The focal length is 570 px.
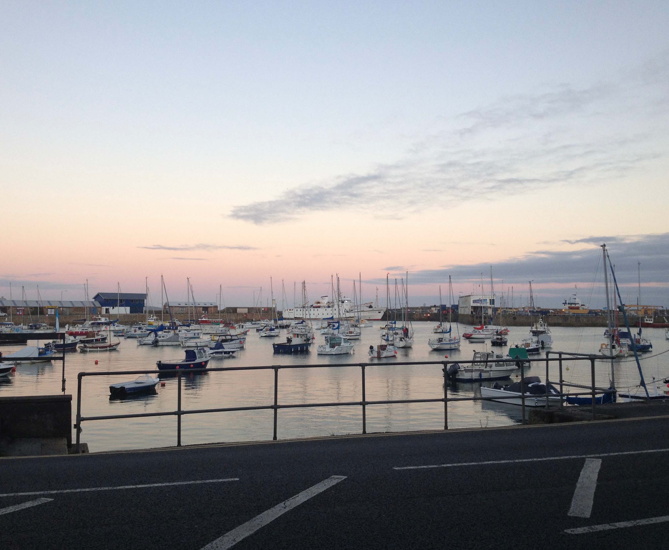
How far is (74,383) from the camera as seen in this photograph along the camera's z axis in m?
46.2

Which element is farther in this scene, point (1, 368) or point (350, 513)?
point (1, 368)

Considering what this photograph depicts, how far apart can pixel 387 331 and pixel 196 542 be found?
74.5m

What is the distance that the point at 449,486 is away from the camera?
6570 mm

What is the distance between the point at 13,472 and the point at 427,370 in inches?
2083

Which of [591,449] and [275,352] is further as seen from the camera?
[275,352]

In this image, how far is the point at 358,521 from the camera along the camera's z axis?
17.6 feet

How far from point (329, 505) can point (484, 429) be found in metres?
5.68

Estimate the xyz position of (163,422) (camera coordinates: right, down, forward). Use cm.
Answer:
(-947, 818, 3172)

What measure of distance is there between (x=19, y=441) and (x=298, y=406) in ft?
15.2

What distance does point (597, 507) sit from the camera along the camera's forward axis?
579cm

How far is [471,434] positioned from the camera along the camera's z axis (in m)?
10.2

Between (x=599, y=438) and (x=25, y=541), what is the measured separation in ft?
27.7

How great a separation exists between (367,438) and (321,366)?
1678 millimetres

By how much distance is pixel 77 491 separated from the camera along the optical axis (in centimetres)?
653

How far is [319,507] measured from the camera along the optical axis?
5.81 metres

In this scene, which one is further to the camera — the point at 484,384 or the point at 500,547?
the point at 484,384

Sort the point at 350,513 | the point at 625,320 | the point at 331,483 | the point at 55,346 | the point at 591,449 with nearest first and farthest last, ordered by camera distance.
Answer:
the point at 350,513
the point at 331,483
the point at 591,449
the point at 625,320
the point at 55,346

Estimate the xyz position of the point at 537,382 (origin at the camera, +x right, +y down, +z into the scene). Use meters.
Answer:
(9.55, 5.05, 26.88)

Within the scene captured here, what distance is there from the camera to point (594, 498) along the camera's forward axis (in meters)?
6.12

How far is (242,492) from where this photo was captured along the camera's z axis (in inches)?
251

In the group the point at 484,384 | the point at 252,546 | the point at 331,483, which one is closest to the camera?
the point at 252,546

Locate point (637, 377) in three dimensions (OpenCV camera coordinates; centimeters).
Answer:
(2612, 888, 4941)
